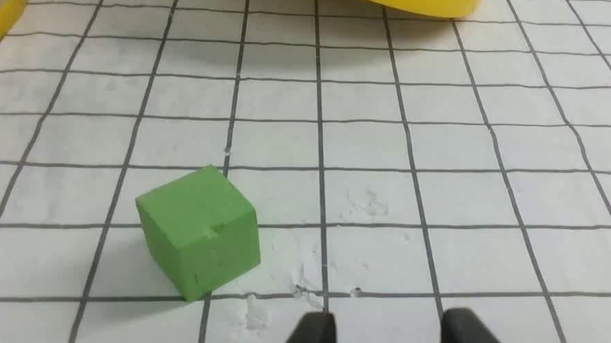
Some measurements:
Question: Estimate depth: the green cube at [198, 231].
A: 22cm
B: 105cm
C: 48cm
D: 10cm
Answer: A: 22cm

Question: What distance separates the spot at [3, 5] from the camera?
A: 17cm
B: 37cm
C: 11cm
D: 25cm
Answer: B: 37cm

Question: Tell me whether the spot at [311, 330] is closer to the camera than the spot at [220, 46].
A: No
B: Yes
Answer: B: Yes

